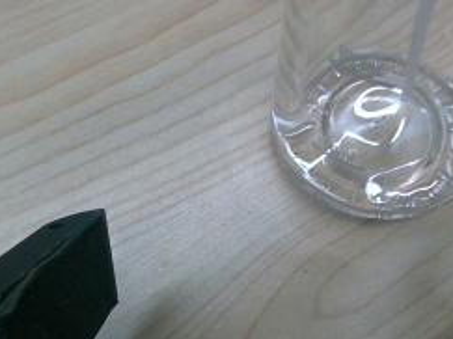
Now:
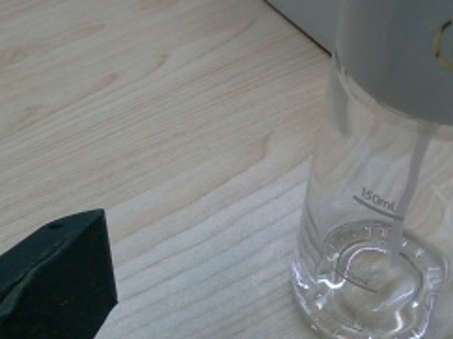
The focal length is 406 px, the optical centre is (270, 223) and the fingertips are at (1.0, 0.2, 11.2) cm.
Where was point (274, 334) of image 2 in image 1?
[249, 193]
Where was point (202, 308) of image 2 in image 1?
[156, 163]
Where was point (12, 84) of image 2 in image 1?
out of view
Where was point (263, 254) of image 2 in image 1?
[235, 98]
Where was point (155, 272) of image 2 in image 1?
[99, 122]
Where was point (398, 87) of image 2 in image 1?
out of view
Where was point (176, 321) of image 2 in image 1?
[124, 178]
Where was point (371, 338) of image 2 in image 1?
[373, 194]
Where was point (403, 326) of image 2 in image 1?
[414, 179]
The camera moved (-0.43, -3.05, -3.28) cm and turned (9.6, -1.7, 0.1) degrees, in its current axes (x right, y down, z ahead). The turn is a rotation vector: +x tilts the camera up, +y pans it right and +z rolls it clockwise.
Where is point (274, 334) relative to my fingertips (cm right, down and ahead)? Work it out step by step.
Same point in image 1: (249, 193)
Lens distortion: small
With the camera's turn undone = (249, 193) rotated by (-9.6, 1.7, -0.1) degrees = (261, 261)
Disparity in y = 261 - 334 = -73 px
Pixels from centre = 261 - 223 = 38 px
Depth = (focal length * move down - pixels from centre * move ahead) / disparity = (406 * (-3.05) - 38 * (-3.28)) / (-73) = (-1238.3 - (-124.64)) / (-73) = -1113.66 / (-73) = 15.3 cm
Right of the camera = (x - centre x) * depth / focal length = (274 - 270) * 15.3 / 406 = 0.2 cm
Down from the camera = (y - centre y) * depth / focal length = (334 - 223) * 15.3 / 406 = 4.2 cm
Offset = (right, down, depth) - fingertips = (0.2, 4.2, 15.3) - (1.0, 0.2, 11.2) = (-0.8, 4.0, 4.1) cm
Between the fingers? no
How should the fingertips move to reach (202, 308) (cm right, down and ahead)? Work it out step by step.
Same point in image 1: (156, 163)
Lens distortion: small
With the camera's turn undone = (156, 163) rotated by (-9.6, 1.7, -0.1) degrees = (170, 232)
Disparity in y = 232 - 308 = -76 px
Pixels from centre = 232 - 223 = 9 px
Depth = (focal length * move down - pixels from centre * move ahead) / disparity = (406 * (-3.05) - 9 * (-3.28)) / (-76) = (-1238.3 - (-29.52)) / (-76) = -1208.78 / (-76) = 15.9 cm
Right of the camera = (x - centre x) * depth / focal length = (202 - 270) * 15.9 / 406 = -2.7 cm
Down from the camera = (y - centre y) * depth / focal length = (308 - 223) * 15.9 / 406 = 3.3 cm
Offset = (right, down, depth) - fingertips = (-2.7, 3.3, 15.9) - (1.0, 0.2, 11.2) = (-3.7, 3.1, 4.7) cm
Between the fingers? no
